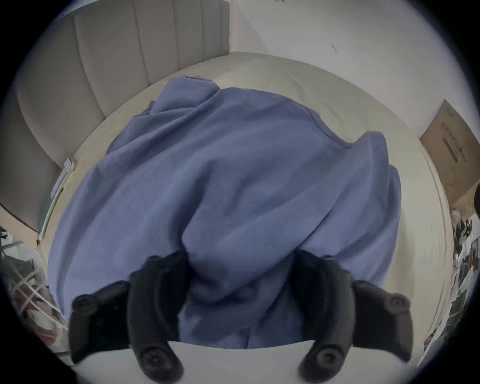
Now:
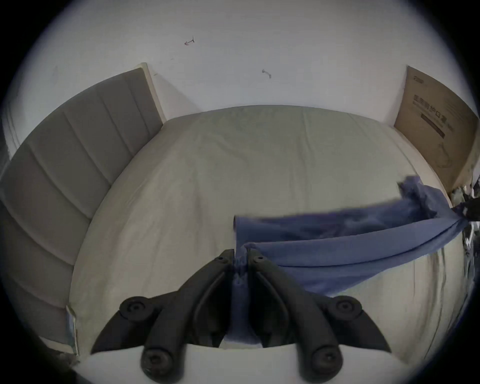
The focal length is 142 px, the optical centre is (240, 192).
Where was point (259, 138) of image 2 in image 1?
[326, 81]
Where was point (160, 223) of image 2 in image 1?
[260, 82]
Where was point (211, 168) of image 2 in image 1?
[297, 77]
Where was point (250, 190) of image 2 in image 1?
[330, 95]
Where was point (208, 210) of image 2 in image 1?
[304, 90]
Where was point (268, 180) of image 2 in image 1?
[340, 98]
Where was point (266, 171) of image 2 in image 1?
[337, 94]
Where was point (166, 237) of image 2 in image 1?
[270, 88]
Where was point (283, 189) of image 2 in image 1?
[350, 105]
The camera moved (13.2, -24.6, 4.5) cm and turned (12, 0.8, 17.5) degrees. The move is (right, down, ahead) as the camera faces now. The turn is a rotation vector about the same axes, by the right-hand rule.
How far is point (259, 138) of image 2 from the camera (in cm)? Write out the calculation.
Same point in image 1: (326, 81)
Lens distortion: too large to triangulate
Estimated depth ≈ 39.7 cm
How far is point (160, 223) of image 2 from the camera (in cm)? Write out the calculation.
Same point in image 1: (260, 82)
Lens distortion: too large to triangulate
Estimated depth ≈ 24.9 cm
